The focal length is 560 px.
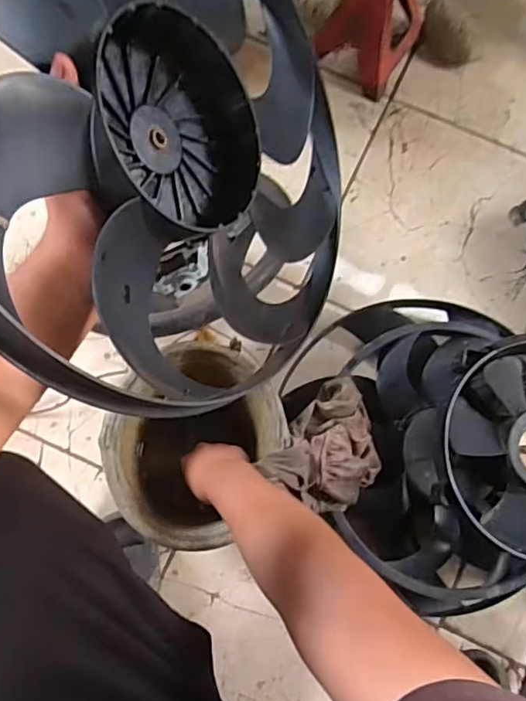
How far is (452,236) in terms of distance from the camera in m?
0.97

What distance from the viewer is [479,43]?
1.04 m

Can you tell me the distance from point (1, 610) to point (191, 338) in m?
0.42

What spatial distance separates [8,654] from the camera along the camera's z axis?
356 millimetres

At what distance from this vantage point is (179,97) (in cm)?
42.8

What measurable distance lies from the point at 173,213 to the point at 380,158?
68.0 cm

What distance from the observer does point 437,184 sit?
1.00m

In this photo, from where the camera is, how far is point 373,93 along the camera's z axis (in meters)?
1.03

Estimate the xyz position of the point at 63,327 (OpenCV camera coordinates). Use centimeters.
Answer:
(-13.5, -1.3, 37.6)

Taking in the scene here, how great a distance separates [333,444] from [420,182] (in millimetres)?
515

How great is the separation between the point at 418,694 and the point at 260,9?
1.684 ft

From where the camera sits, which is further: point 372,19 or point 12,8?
point 372,19

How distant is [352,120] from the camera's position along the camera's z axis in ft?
3.36

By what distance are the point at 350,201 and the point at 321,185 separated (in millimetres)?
480

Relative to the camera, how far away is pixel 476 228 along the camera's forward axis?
3.221 feet

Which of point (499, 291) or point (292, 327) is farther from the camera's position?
point (499, 291)

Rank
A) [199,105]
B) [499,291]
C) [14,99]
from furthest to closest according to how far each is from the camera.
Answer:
[499,291] > [199,105] > [14,99]

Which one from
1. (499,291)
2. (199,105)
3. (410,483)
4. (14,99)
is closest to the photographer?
(14,99)

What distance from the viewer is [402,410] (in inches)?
32.26

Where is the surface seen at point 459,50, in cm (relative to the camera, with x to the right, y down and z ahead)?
(33.3, -50.2, 103.9)

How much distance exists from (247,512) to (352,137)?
0.72m

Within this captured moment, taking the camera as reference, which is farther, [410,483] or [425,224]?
[425,224]

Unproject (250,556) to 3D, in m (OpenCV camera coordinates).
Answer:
(-0.013, 0.205, 0.523)
